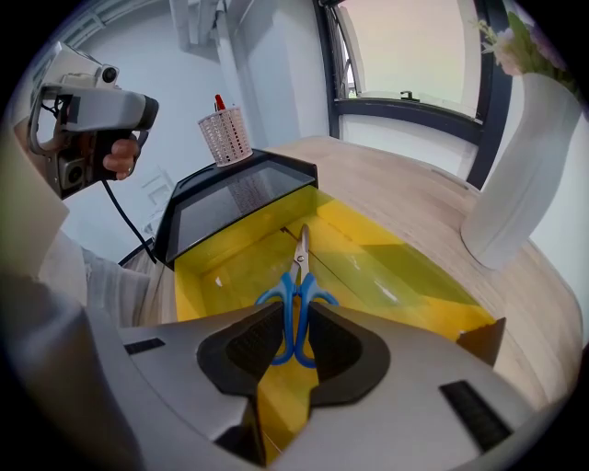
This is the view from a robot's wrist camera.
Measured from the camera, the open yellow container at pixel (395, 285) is 4.8 in away.
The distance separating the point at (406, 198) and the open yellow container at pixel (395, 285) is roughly 7.2 in.
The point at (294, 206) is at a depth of 7.0 in.
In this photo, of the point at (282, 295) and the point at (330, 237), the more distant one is the point at (330, 237).
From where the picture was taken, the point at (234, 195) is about 7.1 in away.
